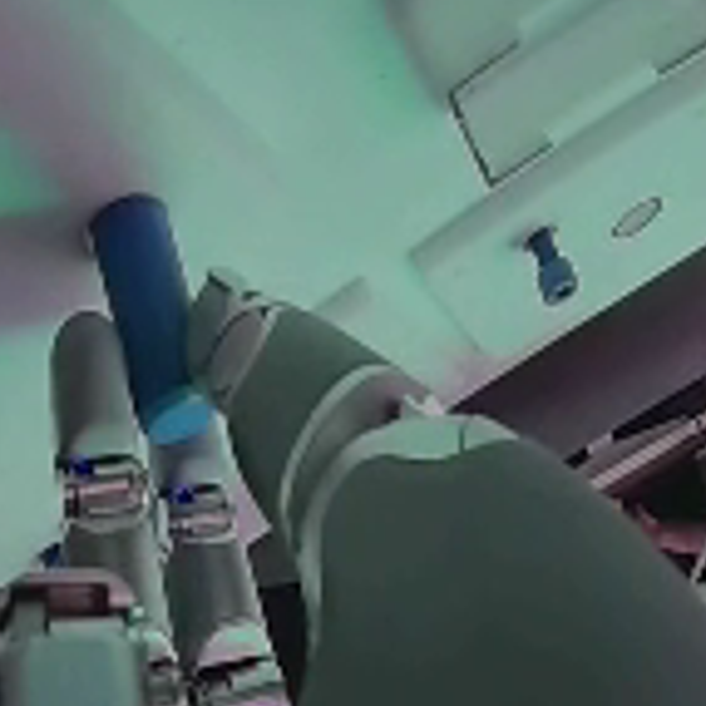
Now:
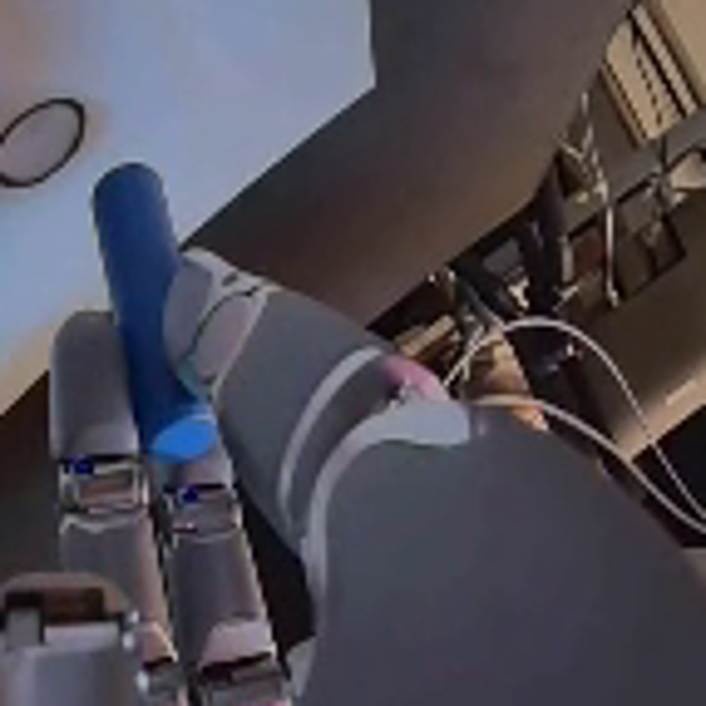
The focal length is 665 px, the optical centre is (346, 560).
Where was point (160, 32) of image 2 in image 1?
[693, 173]
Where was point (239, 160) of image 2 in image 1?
[681, 247]
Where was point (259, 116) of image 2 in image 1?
[702, 222]
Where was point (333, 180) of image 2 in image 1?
out of view
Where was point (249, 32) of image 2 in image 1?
out of view
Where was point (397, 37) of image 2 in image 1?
out of view
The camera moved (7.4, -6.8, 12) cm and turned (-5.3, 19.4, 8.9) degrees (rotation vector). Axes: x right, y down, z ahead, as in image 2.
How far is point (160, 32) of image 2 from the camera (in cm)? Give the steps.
Same point in image 1: (693, 173)
Lens distortion: too large to triangulate
Depth by eye ≈ 12.0 cm
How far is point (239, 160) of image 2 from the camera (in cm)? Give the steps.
Same point in image 1: (681, 247)
Lens distortion: too large to triangulate
Depth by eye ≈ 19.7 cm
